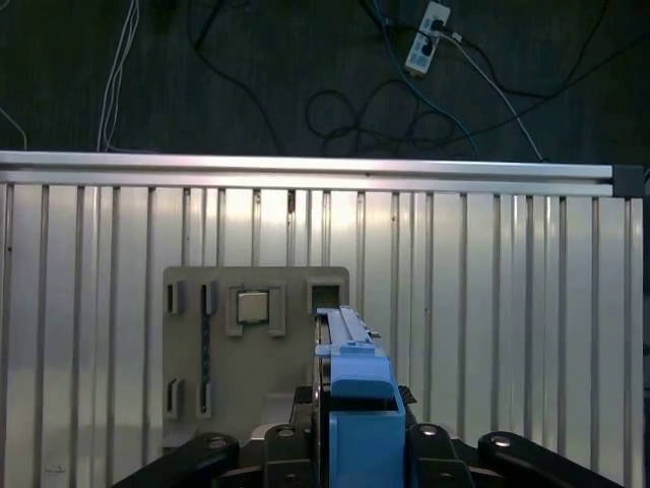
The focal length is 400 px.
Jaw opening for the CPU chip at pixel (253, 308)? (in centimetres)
Approximately 3.3 cm.
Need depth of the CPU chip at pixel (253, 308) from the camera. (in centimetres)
That's 44.1 cm.
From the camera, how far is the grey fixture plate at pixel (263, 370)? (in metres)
0.448 m.
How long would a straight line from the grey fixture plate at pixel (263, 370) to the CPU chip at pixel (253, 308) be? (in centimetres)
Roughly 7.1 cm in a straight line.
